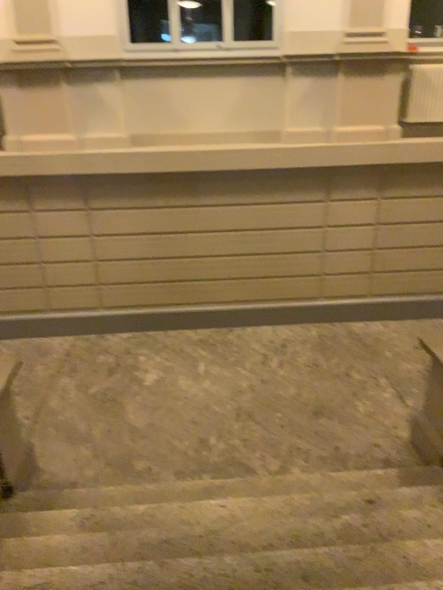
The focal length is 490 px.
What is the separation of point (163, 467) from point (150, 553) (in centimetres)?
120

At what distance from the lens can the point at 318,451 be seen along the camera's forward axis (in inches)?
160

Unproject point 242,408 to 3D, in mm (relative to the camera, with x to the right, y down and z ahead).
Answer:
(209, 1148, 4695)

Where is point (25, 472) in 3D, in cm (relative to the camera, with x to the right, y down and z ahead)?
(-146, 138, 365)

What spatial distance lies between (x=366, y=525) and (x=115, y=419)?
2512mm

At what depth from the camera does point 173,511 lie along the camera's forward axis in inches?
127

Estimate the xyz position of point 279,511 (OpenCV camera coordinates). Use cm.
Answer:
(37, 141, 308)

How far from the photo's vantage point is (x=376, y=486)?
3.48 metres

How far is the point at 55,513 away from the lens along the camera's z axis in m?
3.19

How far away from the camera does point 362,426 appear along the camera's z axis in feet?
14.4

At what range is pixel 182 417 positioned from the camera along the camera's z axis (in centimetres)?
457

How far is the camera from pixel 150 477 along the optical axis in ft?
12.3

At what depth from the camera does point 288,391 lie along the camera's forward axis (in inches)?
194

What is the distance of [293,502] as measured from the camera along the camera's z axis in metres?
3.22
